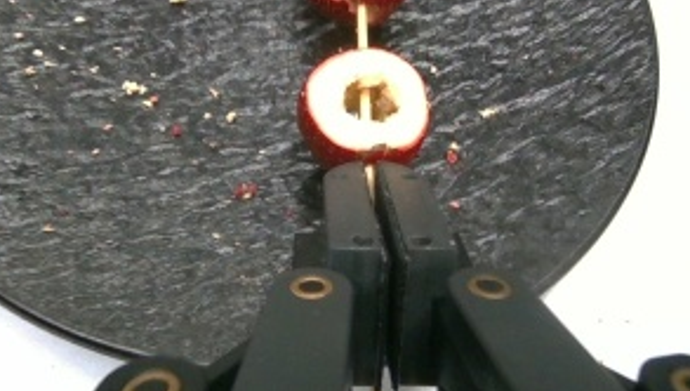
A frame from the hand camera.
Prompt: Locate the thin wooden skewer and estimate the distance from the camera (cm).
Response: <361, 24>, 13.3 cm

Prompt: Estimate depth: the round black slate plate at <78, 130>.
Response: 12.1 cm

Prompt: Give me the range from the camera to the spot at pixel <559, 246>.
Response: 11.7 cm

